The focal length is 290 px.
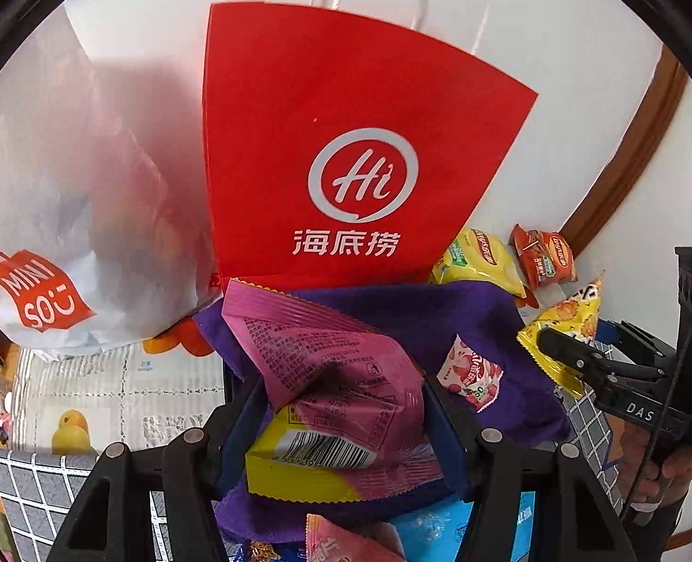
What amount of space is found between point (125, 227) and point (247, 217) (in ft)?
0.30

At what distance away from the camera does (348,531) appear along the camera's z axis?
4.97 inches

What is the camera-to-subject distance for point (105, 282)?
0.15 m

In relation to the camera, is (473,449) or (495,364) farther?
(495,364)

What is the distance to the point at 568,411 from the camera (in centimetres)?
26.6

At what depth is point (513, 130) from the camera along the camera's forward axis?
178 mm

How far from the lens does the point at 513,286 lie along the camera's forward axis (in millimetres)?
382

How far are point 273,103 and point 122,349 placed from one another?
10.15 inches

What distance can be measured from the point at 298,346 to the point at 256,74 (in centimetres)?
14.3

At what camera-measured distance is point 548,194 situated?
16.74 inches

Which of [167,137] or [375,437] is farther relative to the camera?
[167,137]

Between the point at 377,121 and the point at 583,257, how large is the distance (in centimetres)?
63.8

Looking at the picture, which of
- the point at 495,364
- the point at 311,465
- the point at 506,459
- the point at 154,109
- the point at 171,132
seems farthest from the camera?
the point at 495,364

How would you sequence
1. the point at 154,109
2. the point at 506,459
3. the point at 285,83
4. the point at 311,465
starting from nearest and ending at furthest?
the point at 506,459 < the point at 311,465 < the point at 285,83 < the point at 154,109

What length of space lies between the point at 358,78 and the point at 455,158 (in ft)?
0.33

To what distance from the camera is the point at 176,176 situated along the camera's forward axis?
0.24m

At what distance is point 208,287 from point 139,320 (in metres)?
0.09

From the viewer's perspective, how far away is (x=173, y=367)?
0.728ft

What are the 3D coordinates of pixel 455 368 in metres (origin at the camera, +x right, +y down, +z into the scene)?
(0.111, 0.086, 0.266)

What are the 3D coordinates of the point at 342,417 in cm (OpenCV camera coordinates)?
(-0.1, 4.9, 9.5)

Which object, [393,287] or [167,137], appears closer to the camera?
[167,137]

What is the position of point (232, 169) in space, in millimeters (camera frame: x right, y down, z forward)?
(-73, -74, 167)

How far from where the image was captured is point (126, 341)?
0.700 feet
